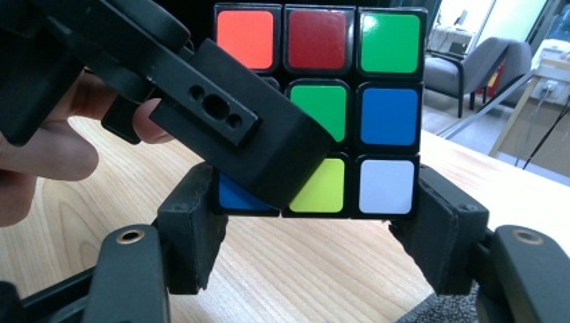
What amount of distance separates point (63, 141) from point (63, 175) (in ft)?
0.04

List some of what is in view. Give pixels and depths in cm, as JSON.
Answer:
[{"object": "cube", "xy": [383, 115], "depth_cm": 7.5}]

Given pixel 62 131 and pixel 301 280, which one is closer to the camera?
pixel 62 131

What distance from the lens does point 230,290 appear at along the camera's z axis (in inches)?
6.96

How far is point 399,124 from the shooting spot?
0.08 meters

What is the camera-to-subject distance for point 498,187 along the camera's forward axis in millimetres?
341

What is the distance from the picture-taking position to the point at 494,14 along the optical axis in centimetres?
362.2

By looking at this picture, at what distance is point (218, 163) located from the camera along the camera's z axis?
0.07m

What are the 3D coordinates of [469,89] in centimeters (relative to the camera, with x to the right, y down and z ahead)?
(185.8, -71.8, 290.2)

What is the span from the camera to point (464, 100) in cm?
326.7

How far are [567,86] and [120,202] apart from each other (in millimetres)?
1549

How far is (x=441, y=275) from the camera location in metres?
0.07

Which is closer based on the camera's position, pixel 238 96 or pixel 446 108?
pixel 238 96

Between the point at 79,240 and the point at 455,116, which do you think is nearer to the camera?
the point at 79,240

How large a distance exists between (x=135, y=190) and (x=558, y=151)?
155.4 centimetres

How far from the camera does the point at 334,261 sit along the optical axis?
0.682ft

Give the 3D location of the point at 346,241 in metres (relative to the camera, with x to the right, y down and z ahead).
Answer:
(0.048, 0.063, 0.228)

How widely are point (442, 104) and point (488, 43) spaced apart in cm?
69.3
